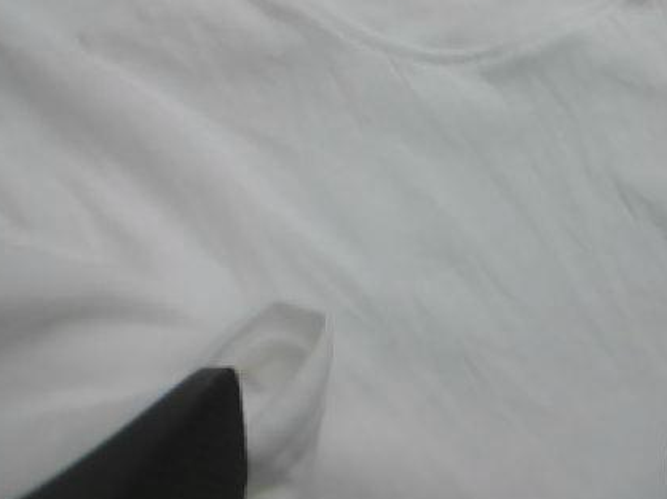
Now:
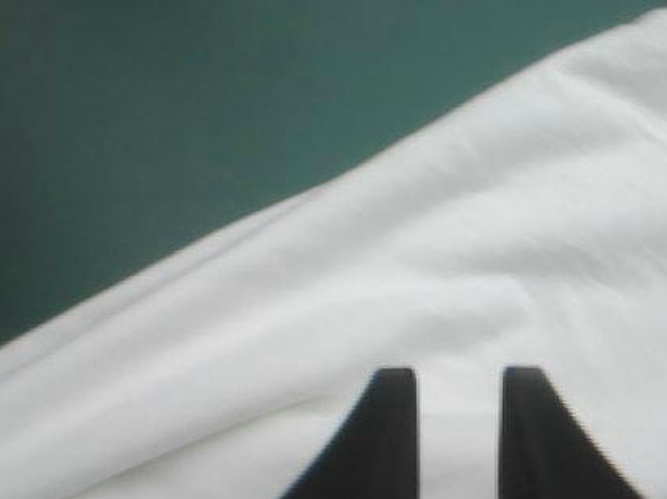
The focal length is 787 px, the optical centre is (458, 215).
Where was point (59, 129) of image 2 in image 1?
out of view
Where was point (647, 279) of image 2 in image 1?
out of view
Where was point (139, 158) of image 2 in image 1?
out of view
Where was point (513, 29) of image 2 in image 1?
out of view
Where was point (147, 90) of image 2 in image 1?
out of view
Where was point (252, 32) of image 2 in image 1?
out of view
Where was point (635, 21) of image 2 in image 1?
out of view
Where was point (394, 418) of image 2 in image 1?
on the gripper
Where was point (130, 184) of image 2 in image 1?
out of view
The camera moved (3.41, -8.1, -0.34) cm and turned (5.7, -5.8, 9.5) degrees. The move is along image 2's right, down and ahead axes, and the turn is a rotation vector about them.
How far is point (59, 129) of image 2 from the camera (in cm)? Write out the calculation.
Same point in image 1: out of view, so can't triangulate
Depth by eye ≈ 27.3 cm
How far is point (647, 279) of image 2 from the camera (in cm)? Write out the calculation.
Same point in image 1: out of view, so can't triangulate
Depth by eye ≈ 28.5 cm
